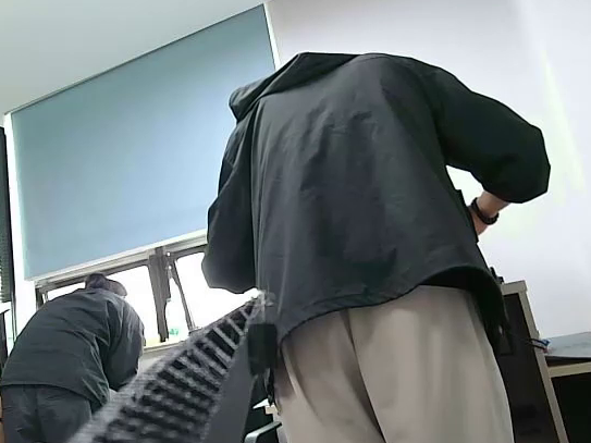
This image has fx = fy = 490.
What's the distance to pixel x=496, y=1 from the camera position? Reply in plain English.
Looking through the camera, pixel x=496, y=1 is about 1.9 meters away.
Distance between pixel x=496, y=1 and pixel x=102, y=262 please
Reply in plain English.
The distance separating pixel x=496, y=1 and pixel x=102, y=262 is roughly 2.2 meters.
What's the 3D distance pixel x=259, y=59 to pixel x=374, y=242? Reply in plain English.
Measured point to point, pixel x=259, y=59 and pixel x=374, y=242 are 1.9 meters apart.
